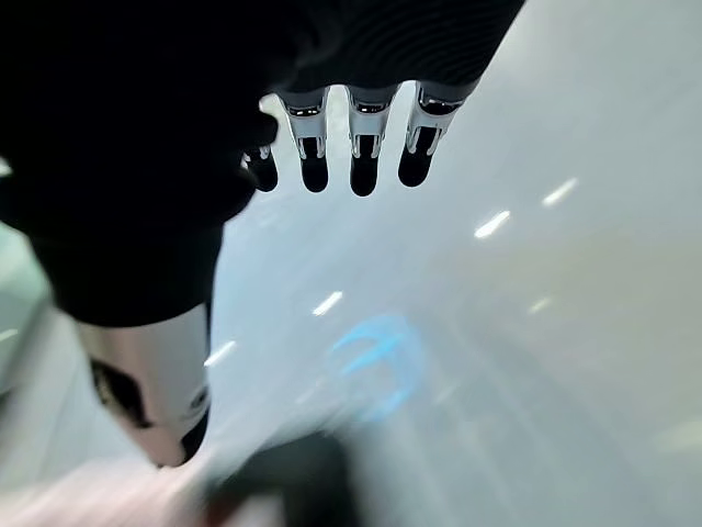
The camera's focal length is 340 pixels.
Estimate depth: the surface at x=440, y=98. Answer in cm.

10.6 centimetres

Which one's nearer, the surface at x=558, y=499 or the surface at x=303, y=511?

The surface at x=558, y=499

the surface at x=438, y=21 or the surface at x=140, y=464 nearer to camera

The surface at x=438, y=21

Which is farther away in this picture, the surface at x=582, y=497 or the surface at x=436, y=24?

The surface at x=582, y=497

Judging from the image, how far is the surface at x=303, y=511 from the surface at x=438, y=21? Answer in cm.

24.6 centimetres

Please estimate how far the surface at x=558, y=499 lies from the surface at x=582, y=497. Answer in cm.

0.9 centimetres

